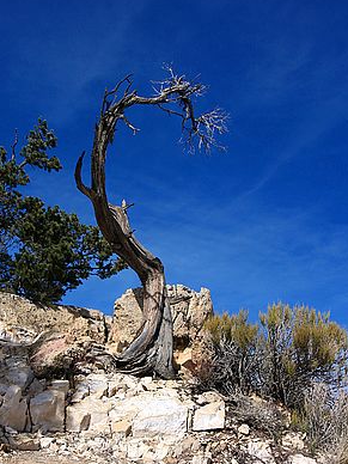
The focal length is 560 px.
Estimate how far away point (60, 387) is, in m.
7.500
